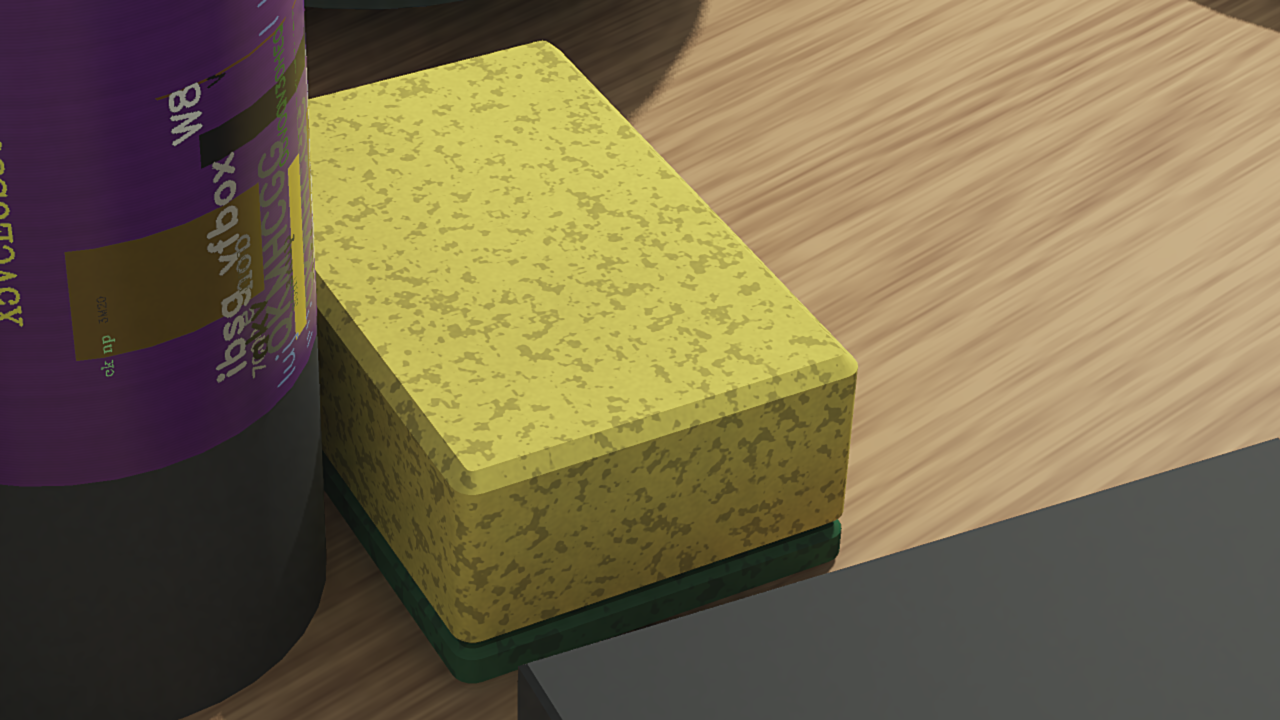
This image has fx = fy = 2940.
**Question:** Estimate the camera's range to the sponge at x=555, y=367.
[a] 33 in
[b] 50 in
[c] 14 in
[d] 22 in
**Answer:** c

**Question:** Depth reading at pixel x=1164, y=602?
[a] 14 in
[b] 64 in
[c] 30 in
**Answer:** a

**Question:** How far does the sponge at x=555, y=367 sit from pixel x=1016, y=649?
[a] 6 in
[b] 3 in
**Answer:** b

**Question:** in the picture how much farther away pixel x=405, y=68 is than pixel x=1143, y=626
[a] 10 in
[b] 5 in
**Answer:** b

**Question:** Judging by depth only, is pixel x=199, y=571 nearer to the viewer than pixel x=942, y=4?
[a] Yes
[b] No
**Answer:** a

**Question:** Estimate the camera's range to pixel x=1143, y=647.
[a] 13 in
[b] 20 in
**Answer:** a

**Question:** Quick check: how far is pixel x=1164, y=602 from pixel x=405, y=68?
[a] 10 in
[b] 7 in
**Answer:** b

